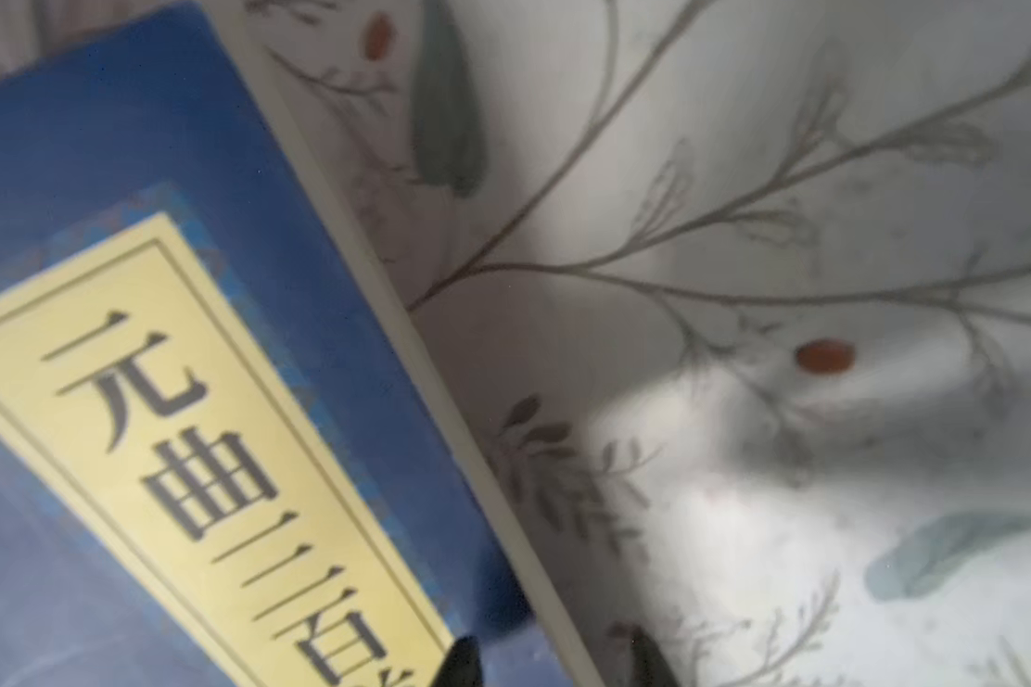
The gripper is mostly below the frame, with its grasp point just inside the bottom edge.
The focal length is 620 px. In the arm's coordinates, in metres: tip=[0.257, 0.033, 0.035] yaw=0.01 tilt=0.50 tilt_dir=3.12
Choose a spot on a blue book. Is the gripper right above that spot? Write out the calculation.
Blue book: at (108, 533)
Where the gripper would land: (566, 677)
Gap right in the picture: about -0.052 m
Gap up in the picture: about 0.029 m
Picture right, in the arm's axes = (cos(yaw), sin(yaw)) = (cos(0.01), sin(0.01)) = (1.000, 0.010)
Picture up, in the arm's axes = (-sin(yaw), cos(yaw)) = (-0.010, 1.000)
Move = gap right * picture right + gap up * picture up = -0.052 * (1.000, 0.010) + 0.029 * (-0.010, 1.000) = (-0.052, 0.028) m
Target = tip + move = (0.257, 0.033) + (-0.052, 0.028) = (0.205, 0.061) m
Distance to move = sqrt((-0.052)^2 + 0.028^2) = 0.059 m
Lined up (within 0.02 m)? 0.059 >= 0.02, so no
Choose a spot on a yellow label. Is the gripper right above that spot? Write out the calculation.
Yellow label: at (115, 371)
Where the gripper would land: (566, 677)
Gap right in the picture: about -0.049 m
Gap up in the picture: about 0.049 m
Picture right, in the arm's axes = (cos(yaw), sin(yaw)) = (cos(0.01), sin(0.01)) = (1.000, 0.010)
Picture up, in the arm's axes = (-sin(yaw), cos(yaw)) = (-0.010, 1.000)
Move = gap right * picture right + gap up * picture up = -0.049 * (1.000, 0.010) + 0.049 * (-0.010, 1.000) = (-0.049, 0.049) m
Target = tip + move = (0.257, 0.033) + (-0.049, 0.049) = (0.208, 0.082) m
Distance to move = sqrt((-0.049)^2 + 0.049^2) = 0.069 m
Lined up (within 0.02 m)? 0.069 >= 0.02, so no
